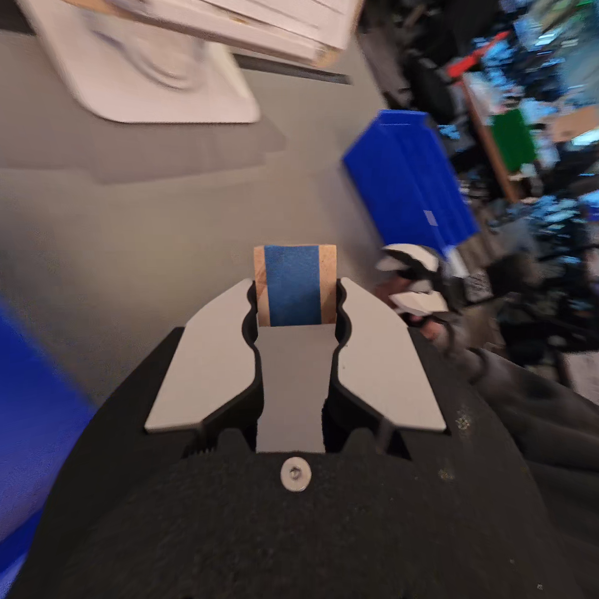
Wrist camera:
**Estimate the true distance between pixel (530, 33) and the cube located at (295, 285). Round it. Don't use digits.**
six hundred sixty-nine centimetres

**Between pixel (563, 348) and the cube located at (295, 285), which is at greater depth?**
pixel (563, 348)

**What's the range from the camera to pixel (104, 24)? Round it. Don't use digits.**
twenty-eight centimetres

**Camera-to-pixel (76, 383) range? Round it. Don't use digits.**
twenty centimetres

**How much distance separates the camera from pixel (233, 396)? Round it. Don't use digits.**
seven centimetres

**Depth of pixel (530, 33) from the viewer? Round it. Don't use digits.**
three hundred ninety-three centimetres

